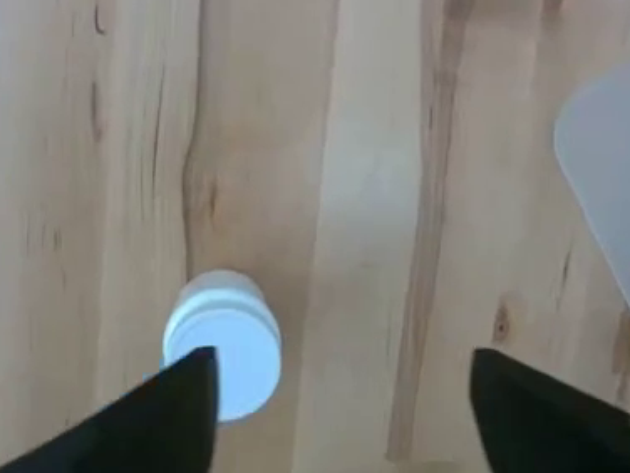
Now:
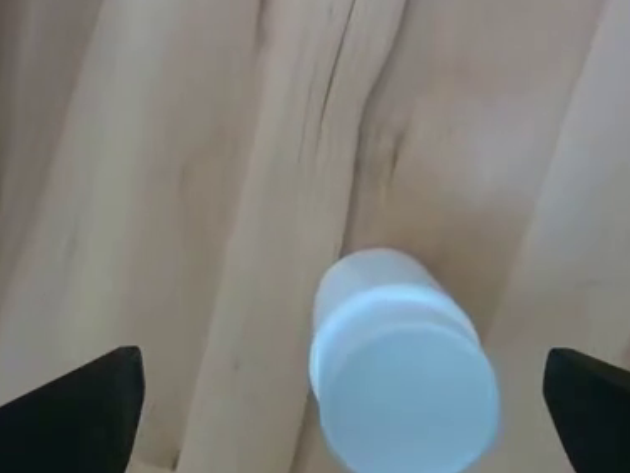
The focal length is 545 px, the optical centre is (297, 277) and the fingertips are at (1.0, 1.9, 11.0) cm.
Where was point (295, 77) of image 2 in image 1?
[128, 157]
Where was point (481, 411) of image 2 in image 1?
[271, 368]
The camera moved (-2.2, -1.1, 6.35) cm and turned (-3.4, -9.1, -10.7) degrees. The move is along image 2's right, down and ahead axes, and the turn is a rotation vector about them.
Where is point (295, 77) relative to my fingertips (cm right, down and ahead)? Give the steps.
Same point in image 1: (128, 157)
Lens distortion: small
Without the rotation = (128, 157) rotated by (3.4, 9.1, 10.7) degrees = (244, 106)
Parallax in x = 244 - 295 = -51 px
Pixels from centre = 244 - 297 = -53 px
Depth = (focal length · move right - pixels from centre · move ahead) / parallax = (545 · (-2.2) - (-53) · 6.35) / (-51) = (-1199 - (-336.55)) / (-51) = -862.45 / (-51) = 16.9 cm
Right of the camera = (x - centre x) · depth / focal length = (295 - 297) · 16.9 / 545 = -0.1 cm
Down from the camera = (y - centre y) · depth / focal length = (77 - 277) · 16.9 / 545 = -6.2 cm
From the fingertips = (right, down, depth) - fingertips = (-0.1, -6.2, 16.9) - (1.0, 1.9, 11.0) = (-1.1, -8.1, 5.9) cm
Would the fingertips close on that exact spot? no
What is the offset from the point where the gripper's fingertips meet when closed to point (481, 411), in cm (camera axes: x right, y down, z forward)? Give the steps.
Same point in image 1: (271, 368)
Lens distortion: small
Without the rotation = (271, 368) rotated by (3.4, 9.1, 10.7) degrees = (344, 337)
Parallax in x = 344 - 481 = -137 px
Pixels from centre = 344 - 297 = 47 px
Depth = (focal length · move right - pixels from centre · move ahead) / parallax = (545 · (-2.2) - 47 · 6.35) / (-137) = (-1199 - 298.45) / (-137) = -1497.45 / (-137) = 10.9 cm
Right of the camera = (x - centre x) · depth / focal length = (481 - 297) · 10.9 / 545 = 3.7 cm
Down from the camera = (y - centre y) · depth / focal length = (411 - 277) · 10.9 / 545 = 2.7 cm
From the fingertips = (right, down, depth) - fingertips = (3.7, 2.7, 10.9) - (1.0, 1.9, 11.0) = (2.7, 0.8, -0.1) cm
Would the fingertips close on that exact spot? maybe
